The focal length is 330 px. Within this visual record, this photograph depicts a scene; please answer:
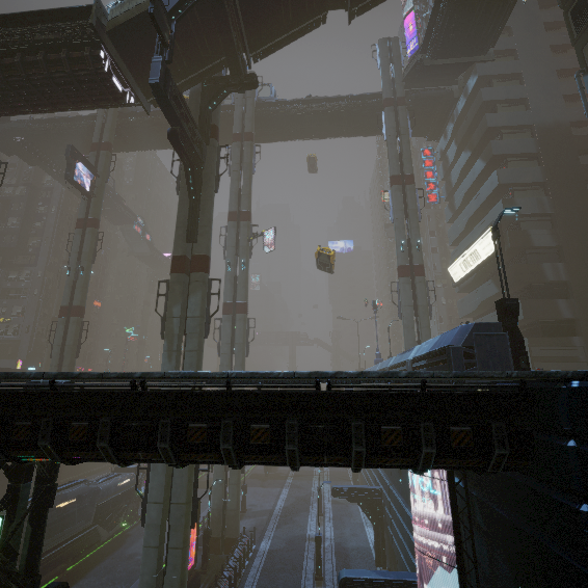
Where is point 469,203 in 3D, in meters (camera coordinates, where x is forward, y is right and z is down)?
(37.19, 19.41, -10.06)

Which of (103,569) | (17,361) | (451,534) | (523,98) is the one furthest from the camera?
(17,361)

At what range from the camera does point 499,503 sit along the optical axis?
26.6 feet

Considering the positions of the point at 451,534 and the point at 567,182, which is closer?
the point at 451,534

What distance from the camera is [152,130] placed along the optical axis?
129ft

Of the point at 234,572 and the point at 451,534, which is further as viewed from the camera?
the point at 234,572

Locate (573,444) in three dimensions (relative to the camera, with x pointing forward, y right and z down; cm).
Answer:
(554, 465, 250)

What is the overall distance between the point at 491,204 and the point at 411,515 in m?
28.9

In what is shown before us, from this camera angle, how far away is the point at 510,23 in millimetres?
34095

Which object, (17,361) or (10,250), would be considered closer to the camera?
(17,361)

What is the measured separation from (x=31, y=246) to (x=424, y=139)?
237 ft

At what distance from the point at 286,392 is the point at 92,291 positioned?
233ft

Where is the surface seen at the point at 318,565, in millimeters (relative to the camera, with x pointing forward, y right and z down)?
(21213, 1573, 17514)

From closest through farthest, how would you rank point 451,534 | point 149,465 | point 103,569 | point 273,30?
point 451,534
point 149,465
point 273,30
point 103,569

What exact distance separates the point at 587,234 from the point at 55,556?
4546 centimetres

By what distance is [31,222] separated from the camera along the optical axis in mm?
56896

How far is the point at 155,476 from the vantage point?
15949 mm

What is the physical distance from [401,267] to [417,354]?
14031 millimetres

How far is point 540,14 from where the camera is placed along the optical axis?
112ft

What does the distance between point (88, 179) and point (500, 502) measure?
127 feet

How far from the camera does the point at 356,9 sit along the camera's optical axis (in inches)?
879

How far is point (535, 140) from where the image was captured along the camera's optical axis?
30.2m

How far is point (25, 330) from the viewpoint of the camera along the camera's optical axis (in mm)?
51442
